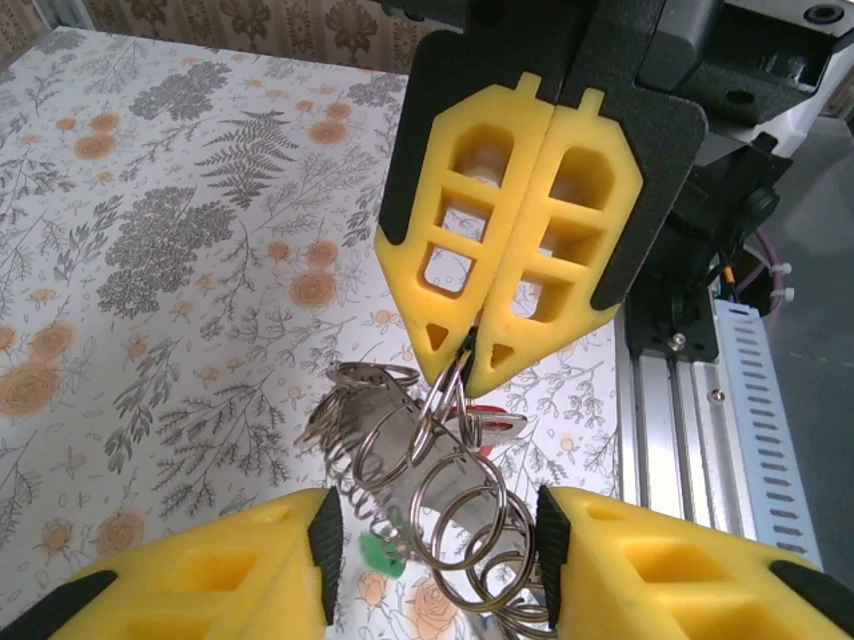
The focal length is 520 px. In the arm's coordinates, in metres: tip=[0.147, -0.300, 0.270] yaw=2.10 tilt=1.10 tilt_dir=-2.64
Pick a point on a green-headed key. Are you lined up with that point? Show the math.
Green-headed key: pixel (382, 560)
Going straight down, the gripper lands: below the picture
Error right in the picture ≈ -0.025 m
Error up in the picture ≈ 0.046 m
Picture right, in the arm's axes = (cos(yaw), sin(yaw)) = (cos(2.10), sin(2.10)) = (-0.505, 0.863)
Picture up, in the arm's axes = (-sin(yaw), cos(yaw)) = (-0.863, -0.505)
Move = error right × picture right + error up × picture up = -0.025 × (-0.505, 0.863) + 0.046 × (-0.863, -0.505) = (-0.027, -0.045) m
Goal = tip + move = (0.147, -0.300) + (-0.027, -0.045) = (0.120, -0.345) m
Distance to move = √((-0.027)² + (-0.045)²) = 0.052 m
Lined up (within 0.02 m)? 0.052 ≥ 0.02, so no
